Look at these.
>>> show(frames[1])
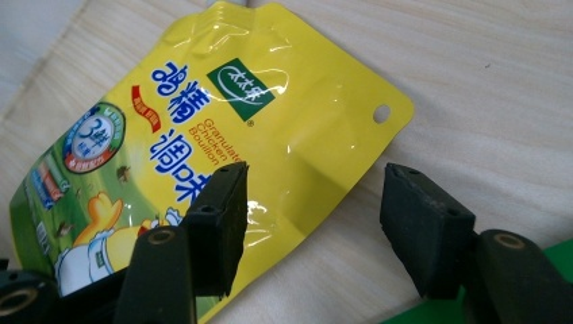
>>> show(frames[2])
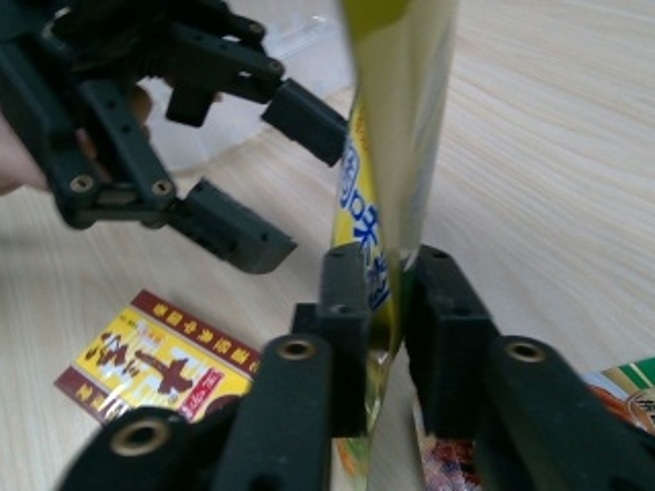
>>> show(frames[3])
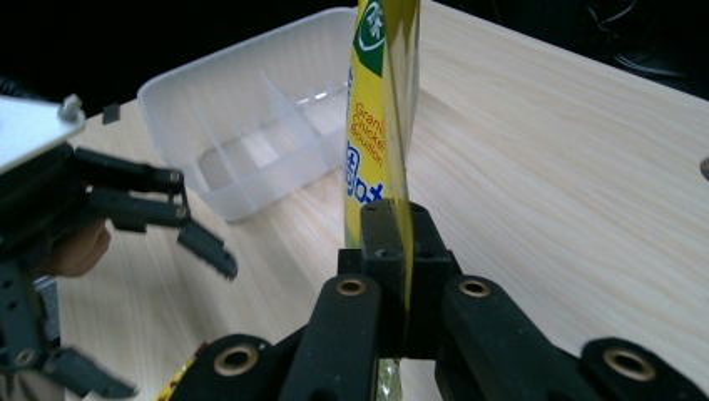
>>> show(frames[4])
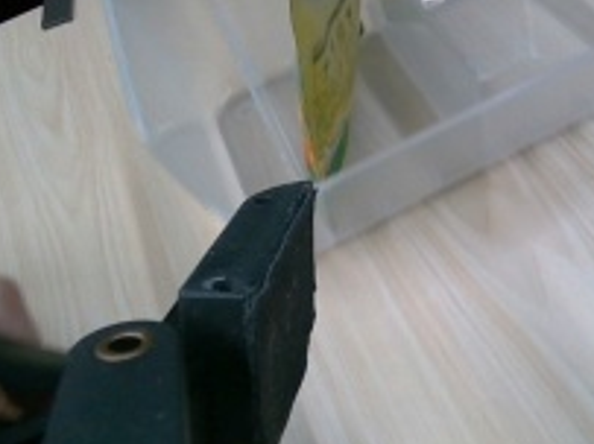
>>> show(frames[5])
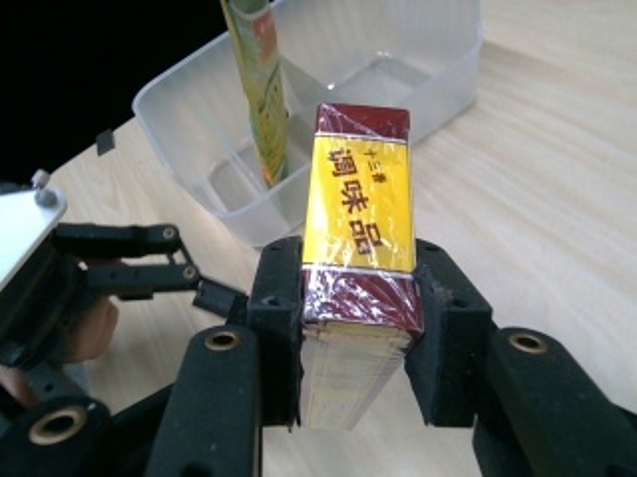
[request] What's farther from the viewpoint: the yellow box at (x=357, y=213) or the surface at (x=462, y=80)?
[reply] the surface at (x=462, y=80)
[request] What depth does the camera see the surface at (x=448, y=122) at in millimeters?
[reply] 335 millimetres
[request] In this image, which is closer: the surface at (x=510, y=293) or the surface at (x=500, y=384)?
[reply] the surface at (x=500, y=384)
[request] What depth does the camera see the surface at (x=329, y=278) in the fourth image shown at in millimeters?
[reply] 278 millimetres
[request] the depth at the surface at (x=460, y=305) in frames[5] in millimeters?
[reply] 74 millimetres
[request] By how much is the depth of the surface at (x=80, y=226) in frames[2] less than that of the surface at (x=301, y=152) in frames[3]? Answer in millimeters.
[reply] 176 millimetres
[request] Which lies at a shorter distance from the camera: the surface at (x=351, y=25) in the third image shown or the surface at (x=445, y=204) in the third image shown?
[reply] the surface at (x=445, y=204) in the third image shown
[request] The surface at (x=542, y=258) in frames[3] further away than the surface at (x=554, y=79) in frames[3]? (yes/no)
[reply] no
